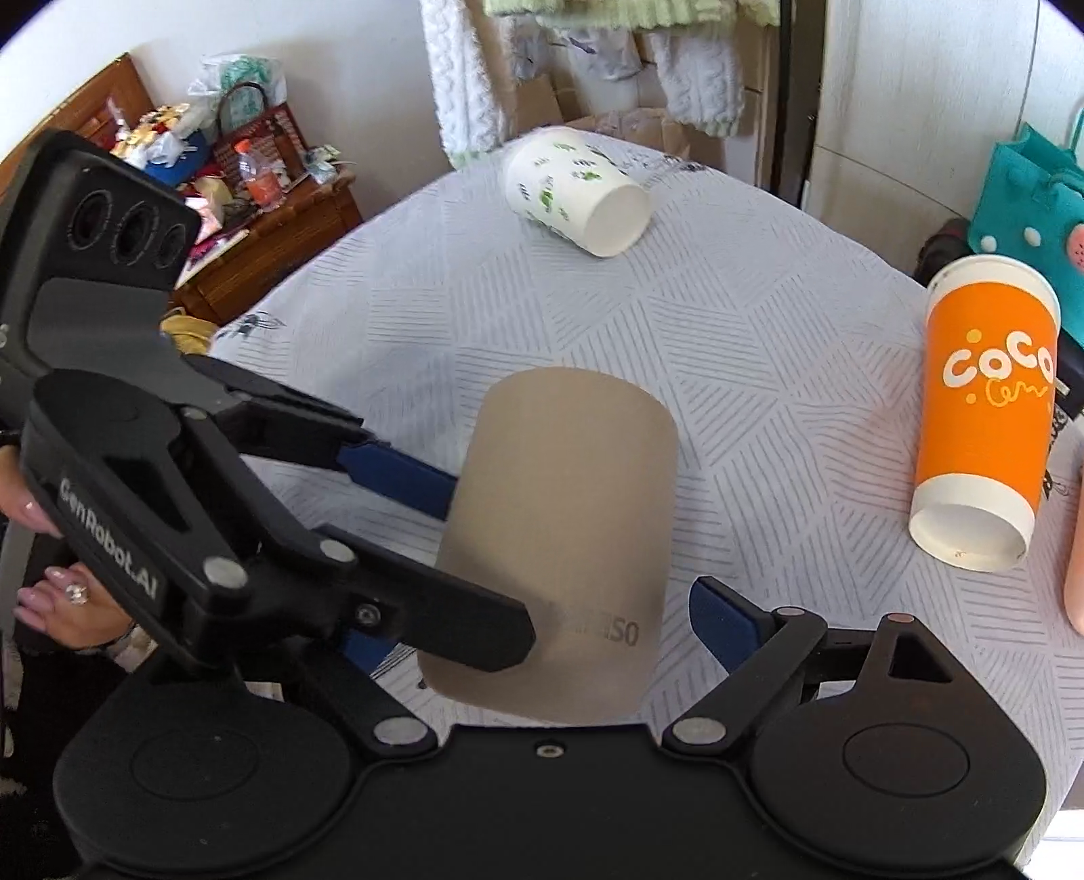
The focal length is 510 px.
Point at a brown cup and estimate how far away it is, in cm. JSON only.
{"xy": [570, 515], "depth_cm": 12.2}
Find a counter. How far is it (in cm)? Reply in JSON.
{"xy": [746, 325], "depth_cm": 25.3}
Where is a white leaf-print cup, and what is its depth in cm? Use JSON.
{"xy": [576, 190], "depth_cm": 25.7}
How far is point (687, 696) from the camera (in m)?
0.17
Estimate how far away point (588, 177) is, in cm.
25.4
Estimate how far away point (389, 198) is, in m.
1.27
